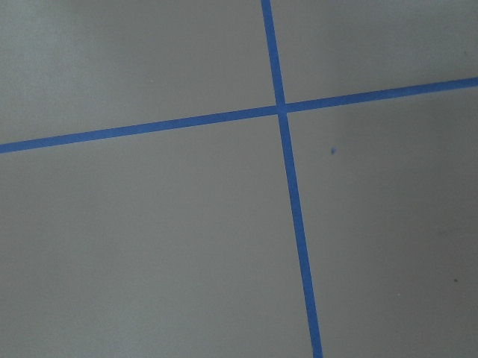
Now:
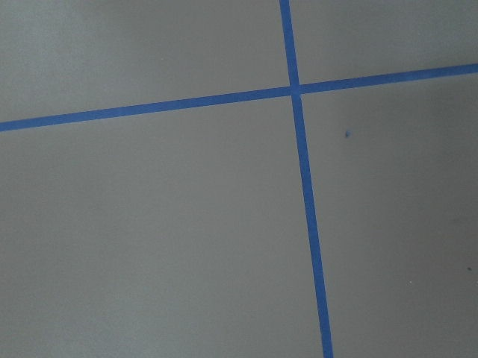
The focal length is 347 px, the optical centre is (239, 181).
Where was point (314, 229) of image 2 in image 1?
[303, 244]
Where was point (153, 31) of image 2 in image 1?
[142, 54]
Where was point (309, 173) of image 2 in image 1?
[297, 189]
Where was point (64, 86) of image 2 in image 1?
[56, 109]
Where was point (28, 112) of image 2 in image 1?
[21, 135]
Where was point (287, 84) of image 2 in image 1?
[274, 103]
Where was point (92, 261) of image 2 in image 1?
[86, 280]
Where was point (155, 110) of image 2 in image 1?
[145, 131]
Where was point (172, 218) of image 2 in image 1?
[164, 236]
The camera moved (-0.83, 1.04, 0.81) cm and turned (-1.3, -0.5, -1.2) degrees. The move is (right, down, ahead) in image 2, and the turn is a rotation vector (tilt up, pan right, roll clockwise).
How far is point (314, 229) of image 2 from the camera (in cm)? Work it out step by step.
Match in image 1: (303, 244)
Lens distortion: small
Corrected for the turn = (303, 244) rotated by (1.3, 0.5, 1.2) degrees = (305, 237)
Parallax in x = 305 - 314 = -9 px, too small to triangulate
Depth ≈ 36.2 cm
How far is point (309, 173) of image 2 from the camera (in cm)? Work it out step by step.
Match in image 1: (297, 189)
Lens distortion: small
Corrected for the turn = (297, 189) rotated by (1.3, 0.5, 1.2) degrees = (300, 182)
Parallax in x = 300 - 309 = -9 px, too small to triangulate
Depth ≈ 36.5 cm
